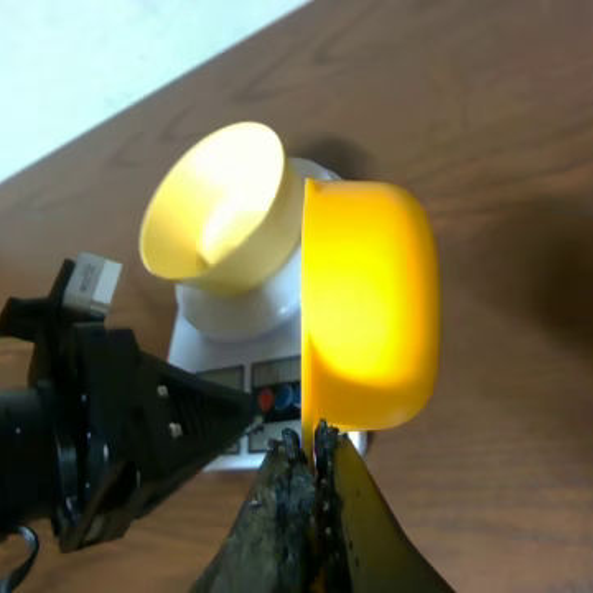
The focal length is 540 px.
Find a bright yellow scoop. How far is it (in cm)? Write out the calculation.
Position in the image: (369, 252)
Edge pixels: (370, 183), (370, 429)
Apparent span = 429 - 183 = 246 px
Actual span ≈ 5.6 cm
Depth = focal length × actual span / apparent span = 540 × 5.6 / 246 = 12.3 cm
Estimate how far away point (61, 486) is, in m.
0.207
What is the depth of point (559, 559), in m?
0.222
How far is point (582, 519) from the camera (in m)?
0.224
